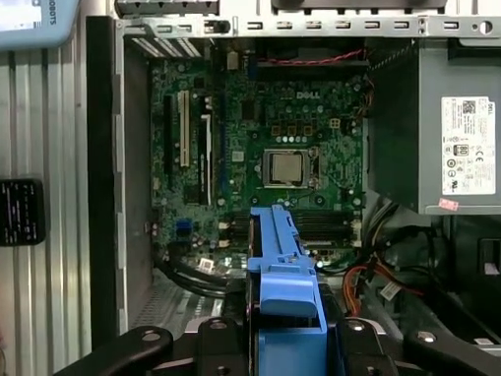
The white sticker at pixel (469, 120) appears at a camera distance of 30.6 cm.
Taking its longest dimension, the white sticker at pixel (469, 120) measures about 7.7 cm.
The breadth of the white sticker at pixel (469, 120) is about 4.1 cm.
